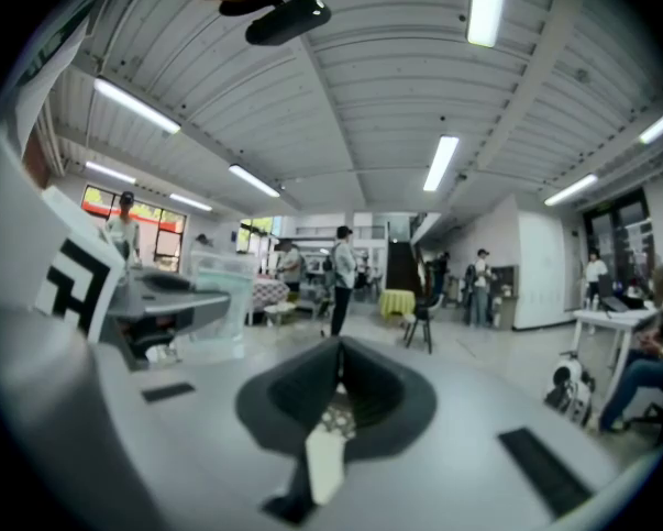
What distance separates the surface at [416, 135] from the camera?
about 168.5 cm
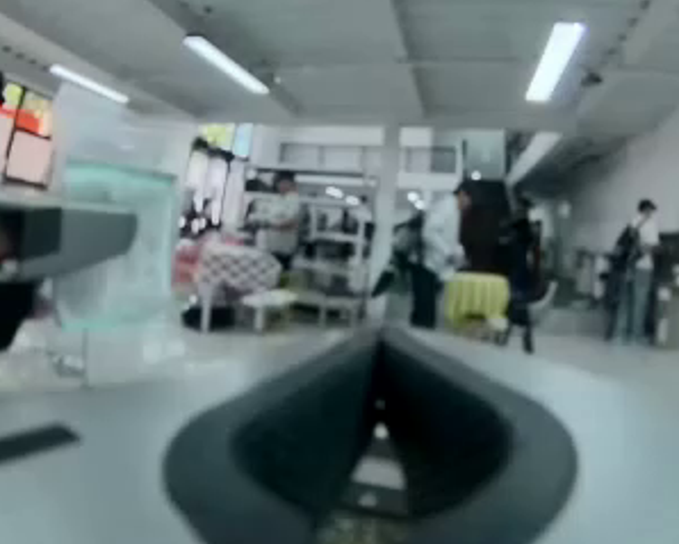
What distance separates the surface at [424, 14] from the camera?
about 216.6 cm
